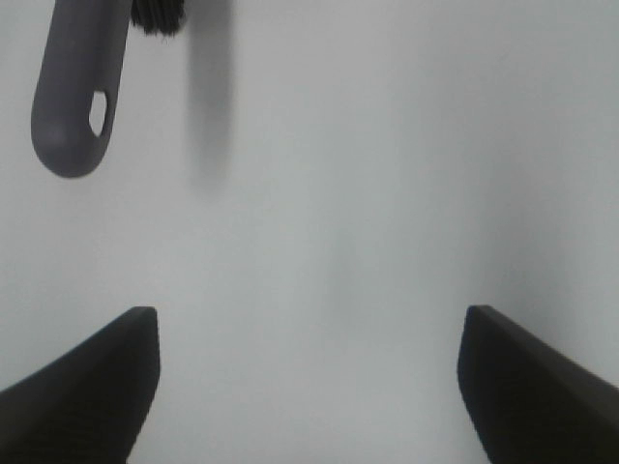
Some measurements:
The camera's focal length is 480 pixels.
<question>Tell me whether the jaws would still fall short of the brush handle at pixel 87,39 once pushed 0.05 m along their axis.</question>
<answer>Yes.</answer>
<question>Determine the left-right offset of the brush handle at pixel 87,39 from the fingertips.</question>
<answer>Left by 0.093 m.</answer>
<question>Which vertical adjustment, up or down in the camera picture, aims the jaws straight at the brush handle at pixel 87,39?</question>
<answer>Up.</answer>
